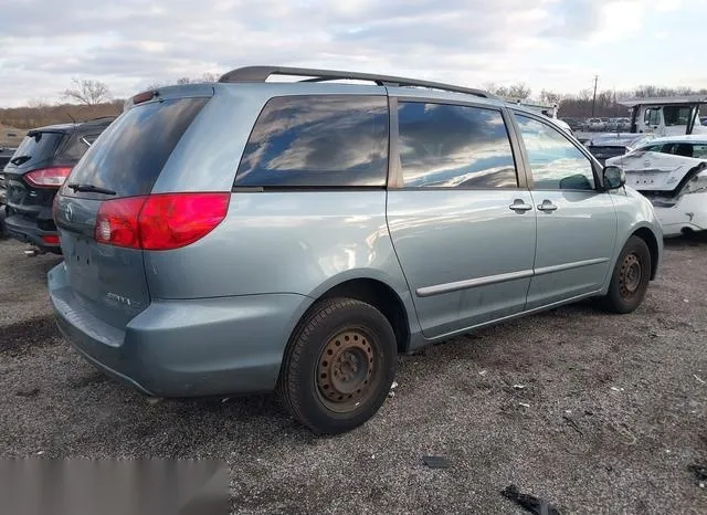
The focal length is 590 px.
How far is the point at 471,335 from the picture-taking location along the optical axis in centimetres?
466

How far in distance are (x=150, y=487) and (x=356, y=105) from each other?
216 cm

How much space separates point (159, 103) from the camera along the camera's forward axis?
3.02 metres

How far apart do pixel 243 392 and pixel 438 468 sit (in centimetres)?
100

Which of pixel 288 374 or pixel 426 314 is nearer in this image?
pixel 288 374

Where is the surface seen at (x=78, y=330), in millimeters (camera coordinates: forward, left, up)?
(2938, 1373, -367)

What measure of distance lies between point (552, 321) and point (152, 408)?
333 centimetres

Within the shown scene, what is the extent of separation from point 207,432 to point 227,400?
14.0 inches

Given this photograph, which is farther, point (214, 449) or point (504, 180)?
point (504, 180)

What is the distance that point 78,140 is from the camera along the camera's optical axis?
619 cm

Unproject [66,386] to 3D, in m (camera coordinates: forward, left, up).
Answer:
(3.72, 1.82, -0.82)

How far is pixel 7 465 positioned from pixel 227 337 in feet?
4.19

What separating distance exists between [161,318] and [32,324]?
306 centimetres

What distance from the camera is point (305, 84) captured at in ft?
10.1

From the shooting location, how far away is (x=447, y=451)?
297 cm

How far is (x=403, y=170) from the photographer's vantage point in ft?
10.8

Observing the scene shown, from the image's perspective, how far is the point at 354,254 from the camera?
2955 mm

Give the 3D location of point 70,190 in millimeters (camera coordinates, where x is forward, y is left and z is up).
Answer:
(3168, 1528, 361)

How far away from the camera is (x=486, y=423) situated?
3244 millimetres

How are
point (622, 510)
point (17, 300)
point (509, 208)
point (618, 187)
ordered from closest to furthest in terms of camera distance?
point (622, 510) < point (509, 208) < point (618, 187) < point (17, 300)

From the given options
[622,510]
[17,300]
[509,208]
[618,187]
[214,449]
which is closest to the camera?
[622,510]

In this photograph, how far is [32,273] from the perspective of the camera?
6820mm

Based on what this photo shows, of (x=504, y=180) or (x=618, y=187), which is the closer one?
(x=504, y=180)
